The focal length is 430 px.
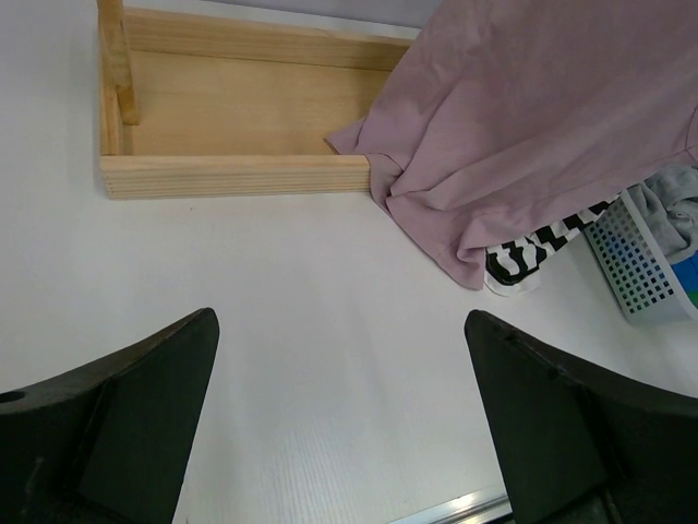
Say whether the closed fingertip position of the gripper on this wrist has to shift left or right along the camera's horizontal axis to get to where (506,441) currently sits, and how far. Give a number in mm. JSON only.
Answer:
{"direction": "right", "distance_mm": 44}

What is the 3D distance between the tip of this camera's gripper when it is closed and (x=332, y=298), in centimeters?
30.9

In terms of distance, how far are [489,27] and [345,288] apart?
0.30 m

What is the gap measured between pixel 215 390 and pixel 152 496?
11.72 inches

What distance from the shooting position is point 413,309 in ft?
1.58

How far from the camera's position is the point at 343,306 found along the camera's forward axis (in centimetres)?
45.8

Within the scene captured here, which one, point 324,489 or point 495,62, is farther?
point 495,62

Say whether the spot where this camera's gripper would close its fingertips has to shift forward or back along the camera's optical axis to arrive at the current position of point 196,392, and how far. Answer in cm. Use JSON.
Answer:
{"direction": "back", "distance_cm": 2.3}

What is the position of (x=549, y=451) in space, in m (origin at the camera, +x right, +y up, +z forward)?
(0.043, -0.040, 0.091)

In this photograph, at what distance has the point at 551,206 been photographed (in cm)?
48.2

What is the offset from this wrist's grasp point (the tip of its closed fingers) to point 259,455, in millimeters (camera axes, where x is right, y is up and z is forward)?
(-78, -146, 219)

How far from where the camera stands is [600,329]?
1.823 ft

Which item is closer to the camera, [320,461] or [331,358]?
[320,461]

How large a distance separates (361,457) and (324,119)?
1.370ft

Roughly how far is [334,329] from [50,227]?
0.29 m

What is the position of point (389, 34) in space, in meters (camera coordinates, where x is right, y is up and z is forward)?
(0.067, 0.394, 0.717)

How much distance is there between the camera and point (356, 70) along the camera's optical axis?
638 millimetres

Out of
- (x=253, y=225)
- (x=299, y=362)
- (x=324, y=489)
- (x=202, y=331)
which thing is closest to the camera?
(x=202, y=331)

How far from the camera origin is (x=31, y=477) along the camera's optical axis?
6.2cm

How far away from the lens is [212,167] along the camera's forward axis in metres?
0.43

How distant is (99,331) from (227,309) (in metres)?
0.11

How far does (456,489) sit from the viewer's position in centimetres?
40.6

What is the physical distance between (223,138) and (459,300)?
34.3 centimetres

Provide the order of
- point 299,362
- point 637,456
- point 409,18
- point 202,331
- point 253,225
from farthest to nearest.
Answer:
point 409,18 → point 253,225 → point 299,362 → point 202,331 → point 637,456

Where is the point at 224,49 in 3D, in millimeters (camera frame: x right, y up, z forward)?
(-167, 286, 557)

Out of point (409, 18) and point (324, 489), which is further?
point (409, 18)

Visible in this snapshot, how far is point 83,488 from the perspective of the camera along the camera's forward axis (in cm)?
7.3
